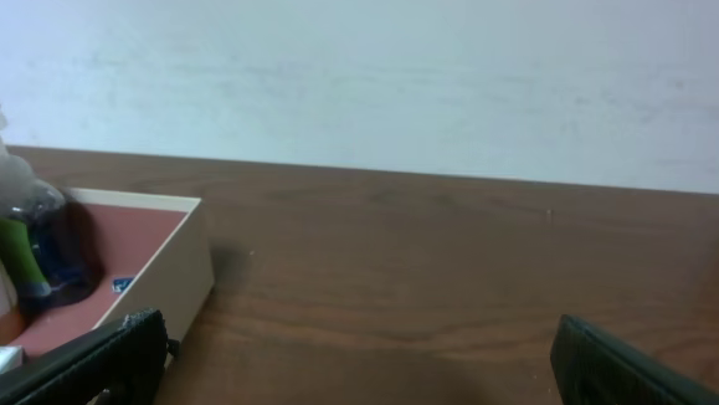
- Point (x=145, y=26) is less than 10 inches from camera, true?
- nope
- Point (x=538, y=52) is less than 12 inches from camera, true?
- nope
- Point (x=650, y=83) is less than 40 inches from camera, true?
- yep
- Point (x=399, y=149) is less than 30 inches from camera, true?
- yep
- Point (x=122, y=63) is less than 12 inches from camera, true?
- nope
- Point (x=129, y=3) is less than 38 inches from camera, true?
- yep
